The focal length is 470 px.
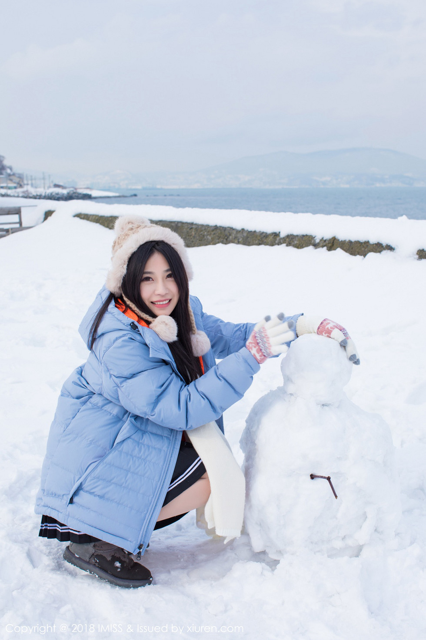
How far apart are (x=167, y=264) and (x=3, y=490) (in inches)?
57.5

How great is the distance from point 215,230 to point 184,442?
23.5ft

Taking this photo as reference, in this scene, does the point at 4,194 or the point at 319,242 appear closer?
the point at 319,242

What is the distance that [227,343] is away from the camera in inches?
97.6

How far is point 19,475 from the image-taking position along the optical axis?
8.39 feet

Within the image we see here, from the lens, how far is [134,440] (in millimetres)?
1832

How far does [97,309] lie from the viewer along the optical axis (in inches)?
79.3

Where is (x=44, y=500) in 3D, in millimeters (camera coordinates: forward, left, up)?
(1864, 667, -713)

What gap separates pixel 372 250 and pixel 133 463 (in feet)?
16.1

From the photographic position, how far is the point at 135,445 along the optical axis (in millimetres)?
1827

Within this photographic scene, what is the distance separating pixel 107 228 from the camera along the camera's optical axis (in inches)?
485

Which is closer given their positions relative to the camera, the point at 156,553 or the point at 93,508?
the point at 93,508

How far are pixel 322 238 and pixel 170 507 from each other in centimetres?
536

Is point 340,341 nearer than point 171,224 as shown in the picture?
Yes

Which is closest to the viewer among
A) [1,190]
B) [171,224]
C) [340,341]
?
[340,341]

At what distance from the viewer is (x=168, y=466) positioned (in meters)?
1.83

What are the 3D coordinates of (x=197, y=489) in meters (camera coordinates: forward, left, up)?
(1.92, 0.06, -0.69)

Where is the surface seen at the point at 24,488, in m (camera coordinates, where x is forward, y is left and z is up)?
(2.49, 0.99, -0.89)

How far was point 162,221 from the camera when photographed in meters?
10.2

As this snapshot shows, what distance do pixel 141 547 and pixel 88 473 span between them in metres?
0.35

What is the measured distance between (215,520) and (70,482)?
0.58 metres

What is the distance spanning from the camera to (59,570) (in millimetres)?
1915

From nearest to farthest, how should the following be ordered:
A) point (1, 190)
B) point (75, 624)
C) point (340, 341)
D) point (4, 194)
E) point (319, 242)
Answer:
point (75, 624) < point (340, 341) < point (319, 242) < point (4, 194) < point (1, 190)
